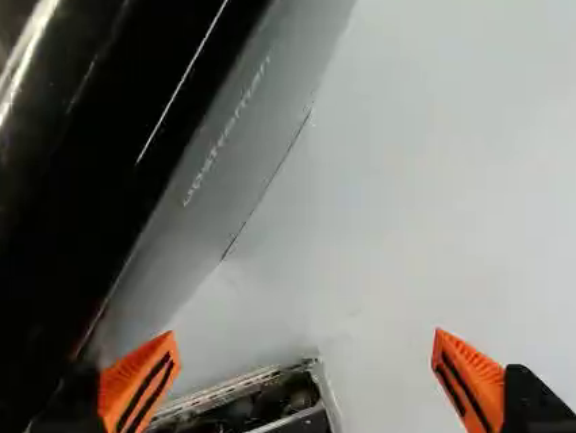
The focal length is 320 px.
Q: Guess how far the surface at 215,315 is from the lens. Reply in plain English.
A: 0.881 m or so.
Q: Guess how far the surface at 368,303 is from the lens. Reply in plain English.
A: 0.903 m or so.
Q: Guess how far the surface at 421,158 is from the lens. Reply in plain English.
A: 0.899 m or so.
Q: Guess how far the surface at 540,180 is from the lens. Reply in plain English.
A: 0.916 m or so.
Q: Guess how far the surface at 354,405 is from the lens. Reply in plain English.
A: 0.915 m or so.
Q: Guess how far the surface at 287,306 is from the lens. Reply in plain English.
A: 0.889 m or so.
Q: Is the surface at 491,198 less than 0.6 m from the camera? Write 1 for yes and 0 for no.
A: 0
